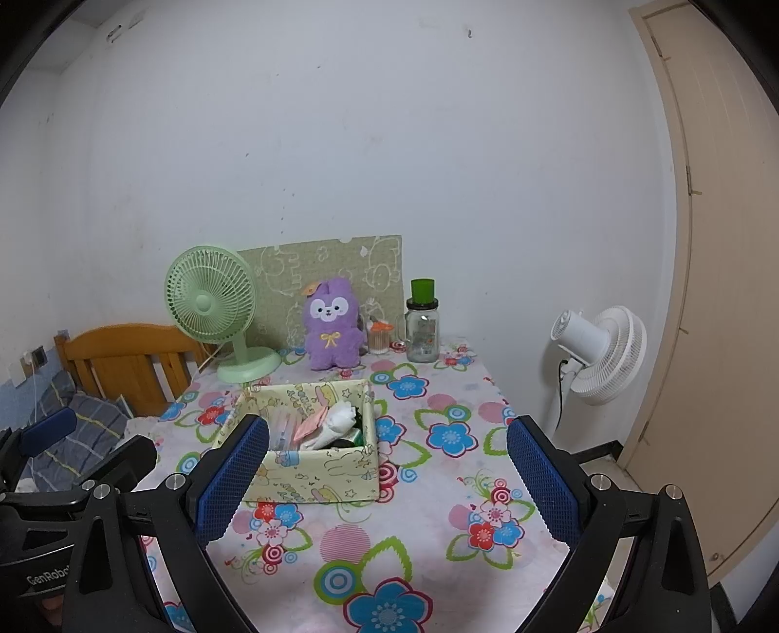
[request] In a Ken Burns effect going from the white floor fan to the purple plush toy, does the view drift right or left?
[reply] left
[request] Suppose the lens faces north horizontally: is the white floor fan more to the east or west of the image centre?
[reply] east
